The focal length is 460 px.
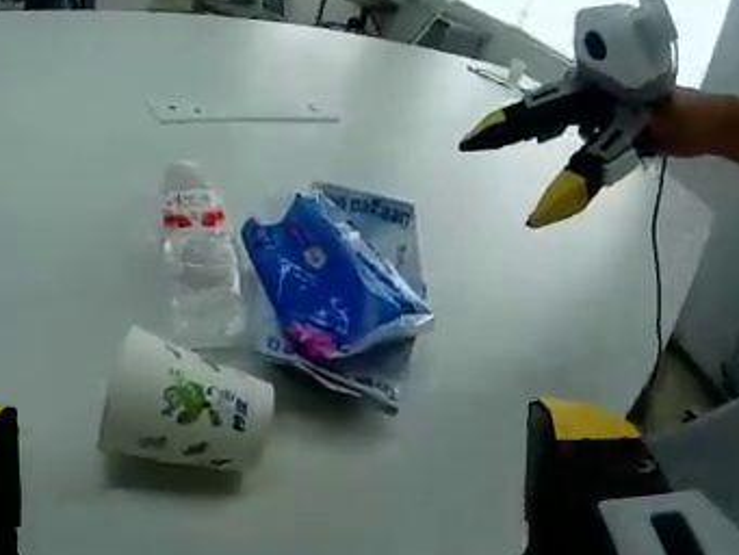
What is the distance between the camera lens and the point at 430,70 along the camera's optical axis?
3.955ft

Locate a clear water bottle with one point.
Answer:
(196,248)

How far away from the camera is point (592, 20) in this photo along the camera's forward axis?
0.27 meters

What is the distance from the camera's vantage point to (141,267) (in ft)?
1.06

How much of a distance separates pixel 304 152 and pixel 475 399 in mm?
368

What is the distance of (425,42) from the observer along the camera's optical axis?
2253mm

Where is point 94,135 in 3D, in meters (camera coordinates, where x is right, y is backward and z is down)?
(-0.303, -0.422, -0.153)

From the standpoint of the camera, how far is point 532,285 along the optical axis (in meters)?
0.52

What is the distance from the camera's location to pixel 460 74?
1.32 meters

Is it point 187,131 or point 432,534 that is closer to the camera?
point 432,534

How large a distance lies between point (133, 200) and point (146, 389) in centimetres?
24.4

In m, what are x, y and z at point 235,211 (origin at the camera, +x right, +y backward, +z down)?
(-0.127, -0.418, -0.062)

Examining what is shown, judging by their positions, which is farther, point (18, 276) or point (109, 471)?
point (18, 276)

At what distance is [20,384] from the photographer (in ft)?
0.70

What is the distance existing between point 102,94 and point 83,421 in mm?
469

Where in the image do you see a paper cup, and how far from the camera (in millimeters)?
(183,404), 202 millimeters

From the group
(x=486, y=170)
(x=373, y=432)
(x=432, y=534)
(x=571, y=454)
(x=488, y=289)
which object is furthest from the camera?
(x=486, y=170)

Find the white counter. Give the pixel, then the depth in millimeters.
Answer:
(3, 194), 307 millimeters

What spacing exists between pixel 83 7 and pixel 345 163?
3.02 metres

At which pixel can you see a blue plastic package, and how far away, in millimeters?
(332, 287), 318 millimeters

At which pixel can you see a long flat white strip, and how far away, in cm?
(243, 109), 59.5 cm

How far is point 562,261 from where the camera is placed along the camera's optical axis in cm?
59.6
